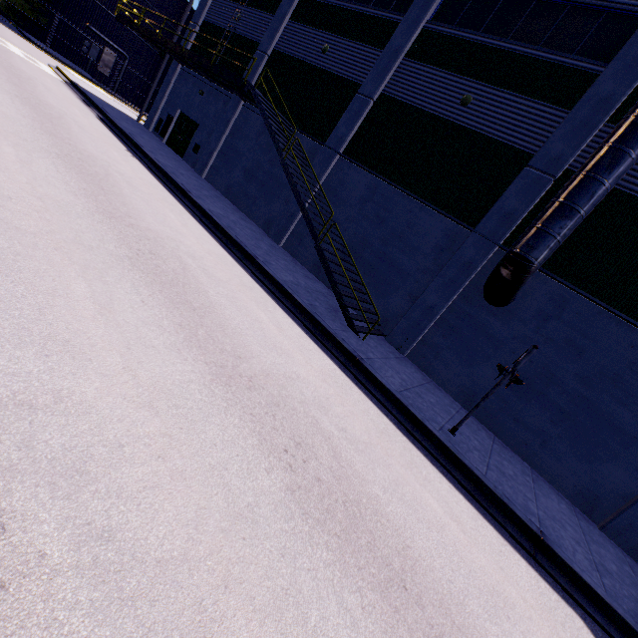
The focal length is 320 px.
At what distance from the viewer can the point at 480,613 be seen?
12.6ft

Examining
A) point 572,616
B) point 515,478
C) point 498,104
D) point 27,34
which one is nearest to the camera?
point 572,616

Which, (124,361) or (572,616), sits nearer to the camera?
(124,361)

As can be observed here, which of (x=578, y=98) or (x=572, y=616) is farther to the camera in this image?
(x=578, y=98)

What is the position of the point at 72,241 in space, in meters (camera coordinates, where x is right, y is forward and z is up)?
(-4.02, 5.20, 1.26)

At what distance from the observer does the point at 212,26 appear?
20344 mm

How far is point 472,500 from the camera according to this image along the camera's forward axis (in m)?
6.16

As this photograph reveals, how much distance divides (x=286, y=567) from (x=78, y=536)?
1699 millimetres

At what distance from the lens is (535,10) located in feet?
36.0

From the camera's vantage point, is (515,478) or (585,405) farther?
(585,405)

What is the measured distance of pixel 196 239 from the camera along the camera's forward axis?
933 cm

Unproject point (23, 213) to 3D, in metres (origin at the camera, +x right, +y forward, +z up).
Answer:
(-4.64, 5.01, 1.65)

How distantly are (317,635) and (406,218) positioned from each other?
12.4 metres

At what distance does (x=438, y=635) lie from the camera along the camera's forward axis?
325 cm

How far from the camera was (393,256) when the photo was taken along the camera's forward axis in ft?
41.6

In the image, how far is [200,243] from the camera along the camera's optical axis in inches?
364

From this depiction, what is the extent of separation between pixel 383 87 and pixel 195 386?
14.9 m

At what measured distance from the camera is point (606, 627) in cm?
518

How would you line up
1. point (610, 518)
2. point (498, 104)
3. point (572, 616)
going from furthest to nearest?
point (498, 104), point (610, 518), point (572, 616)

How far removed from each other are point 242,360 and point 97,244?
10.8ft

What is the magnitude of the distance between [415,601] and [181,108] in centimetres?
2674

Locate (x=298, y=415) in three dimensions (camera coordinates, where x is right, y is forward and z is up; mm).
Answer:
(-321, 5004, -1509)

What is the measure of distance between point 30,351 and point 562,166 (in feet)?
43.9
